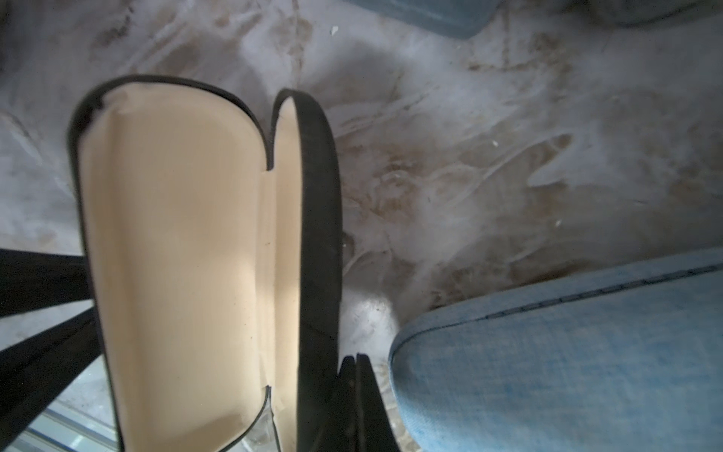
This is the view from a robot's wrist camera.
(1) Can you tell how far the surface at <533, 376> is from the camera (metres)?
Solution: 0.083 metres
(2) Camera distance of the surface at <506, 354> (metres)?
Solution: 0.085 metres
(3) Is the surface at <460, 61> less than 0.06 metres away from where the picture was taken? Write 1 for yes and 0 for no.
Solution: 0
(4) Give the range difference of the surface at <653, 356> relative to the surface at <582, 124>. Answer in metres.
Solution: -0.020 metres
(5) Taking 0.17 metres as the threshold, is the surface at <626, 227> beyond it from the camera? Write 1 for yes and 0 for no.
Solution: 0
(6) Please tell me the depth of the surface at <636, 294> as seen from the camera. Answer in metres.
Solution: 0.083 metres
